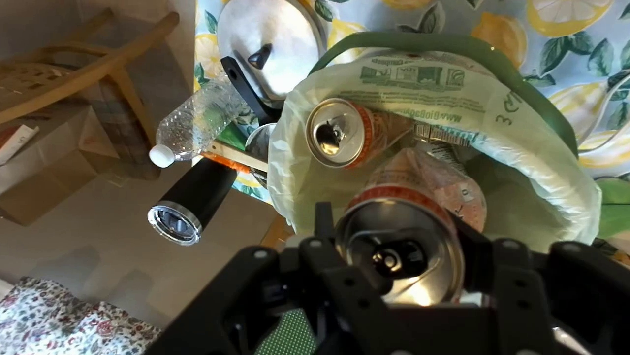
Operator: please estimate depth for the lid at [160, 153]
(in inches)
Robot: 17.7 in.
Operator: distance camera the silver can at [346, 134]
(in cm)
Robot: 28.4 cm.
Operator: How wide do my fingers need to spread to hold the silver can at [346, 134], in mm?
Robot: 66 mm.
